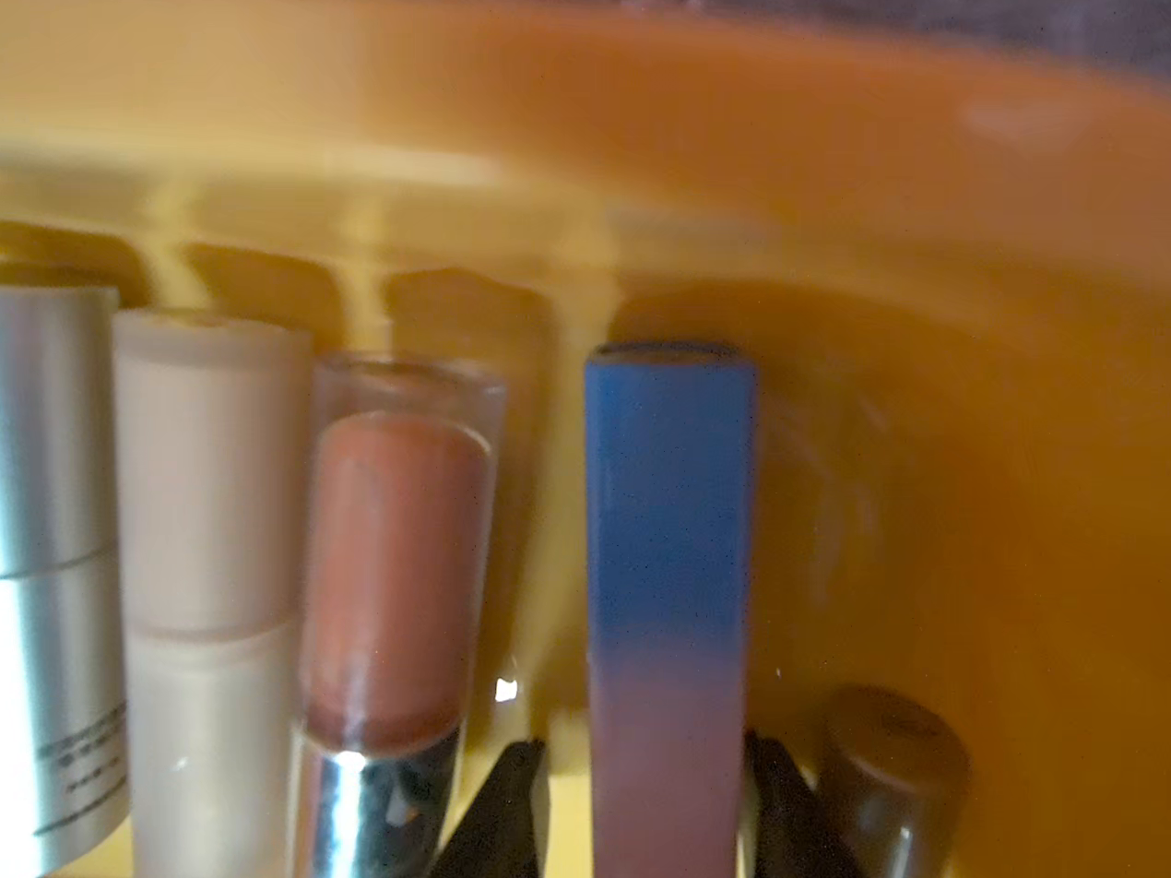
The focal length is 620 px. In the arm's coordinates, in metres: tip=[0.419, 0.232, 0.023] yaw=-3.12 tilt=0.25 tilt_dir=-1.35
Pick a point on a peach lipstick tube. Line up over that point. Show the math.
Peach lipstick tube: pixel (406, 418)
Going straight down, the gripper lands at: (640, 781)
Error right in the picture ≈ -0.027 m
Error up in the picture ≈ 0.056 m
Picture right, in the arm's axes = (cos(yaw), sin(yaw)) = (cos(-3.12), sin(-3.12)) = (-1.000, -0.022)
Picture up, in the arm's axes = (-sin(yaw), cos(yaw)) = (0.022, -1.000)
Move = error right × picture right + error up × picture up = -0.027 × (-1.000, -0.022) + 0.056 × (0.022, -1.000) = (0.028, -0.055) m
Target = tip + move = (0.419, 0.232) + (0.028, -0.055) = (0.447, 0.177) m
Distance to move = √(0.028² + (-0.055)²) = 0.062 m
Lined up to begin with (within 0.02 m)? 0.062 ≥ 0.02, so no
